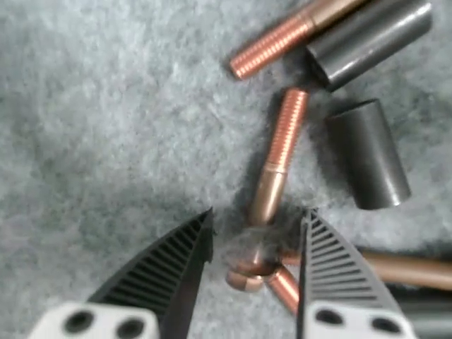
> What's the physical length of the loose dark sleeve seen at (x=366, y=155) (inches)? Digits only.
1.4
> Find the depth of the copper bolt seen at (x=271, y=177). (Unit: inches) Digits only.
4.5
